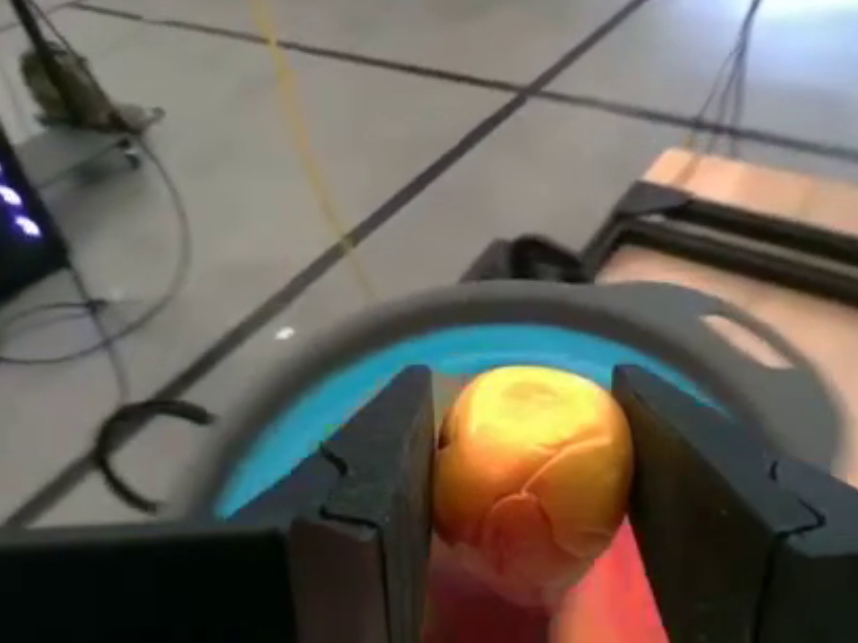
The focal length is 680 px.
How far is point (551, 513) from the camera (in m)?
0.09
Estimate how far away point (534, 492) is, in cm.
8.6
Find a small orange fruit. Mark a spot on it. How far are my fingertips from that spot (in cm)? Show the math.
Where the fingertips would meet: at (528, 389), depth ≈ 11.0 cm
Small orange fruit: at (528, 475), depth ≈ 8.6 cm
Ahead = object depth - fingertip depth = 8.6 - 11.0 = -2.4 cm
Right of the fingertips ≈ -0.2 cm
Down from the fingertips ≈ 0.7 cm
Total distance = √(ahead² + right² + down²) = √((-2.4)² + (-0.2)² + 0.7²) = 2.5 cm
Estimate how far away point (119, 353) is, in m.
1.85
